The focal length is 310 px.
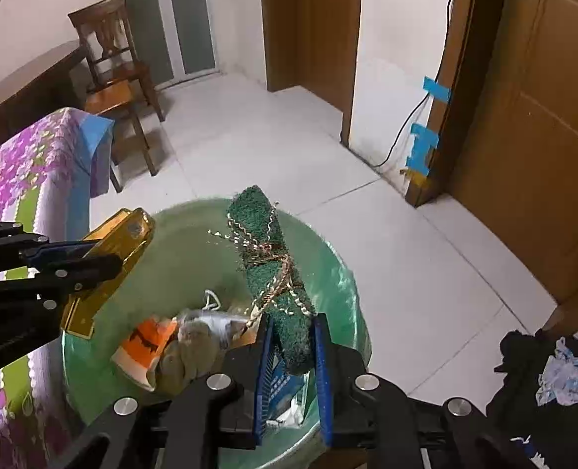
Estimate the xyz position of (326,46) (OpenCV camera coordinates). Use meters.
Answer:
(0.221, -1.152, 1.605)

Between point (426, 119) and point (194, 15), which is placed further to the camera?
point (194, 15)

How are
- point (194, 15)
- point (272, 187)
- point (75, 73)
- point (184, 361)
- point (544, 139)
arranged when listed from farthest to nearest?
1. point (194, 15)
2. point (75, 73)
3. point (272, 187)
4. point (544, 139)
5. point (184, 361)

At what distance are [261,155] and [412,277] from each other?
3.138ft

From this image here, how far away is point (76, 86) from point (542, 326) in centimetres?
309.2

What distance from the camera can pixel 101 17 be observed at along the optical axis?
1387 mm

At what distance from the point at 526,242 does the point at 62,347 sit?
1468mm

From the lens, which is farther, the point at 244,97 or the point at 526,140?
the point at 244,97

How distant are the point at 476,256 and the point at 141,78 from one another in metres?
2.119

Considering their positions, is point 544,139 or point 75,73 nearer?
point 544,139

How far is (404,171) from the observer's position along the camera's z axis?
124.0 centimetres

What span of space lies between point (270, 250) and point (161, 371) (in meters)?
0.205

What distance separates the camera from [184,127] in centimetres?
178.2

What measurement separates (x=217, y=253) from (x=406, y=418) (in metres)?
0.291

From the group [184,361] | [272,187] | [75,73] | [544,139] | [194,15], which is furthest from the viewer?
[194,15]

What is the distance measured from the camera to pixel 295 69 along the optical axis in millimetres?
1977

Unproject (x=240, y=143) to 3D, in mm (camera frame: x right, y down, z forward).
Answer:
(-266, -506, 1628)

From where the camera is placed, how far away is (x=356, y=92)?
1.291m

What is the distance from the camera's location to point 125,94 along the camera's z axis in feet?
3.933

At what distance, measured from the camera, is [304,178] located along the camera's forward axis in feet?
4.654

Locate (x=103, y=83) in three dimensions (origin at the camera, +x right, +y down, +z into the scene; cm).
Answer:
(-128.0, -105.3, 163.7)

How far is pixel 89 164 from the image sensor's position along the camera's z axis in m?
0.533

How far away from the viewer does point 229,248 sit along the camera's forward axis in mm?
326
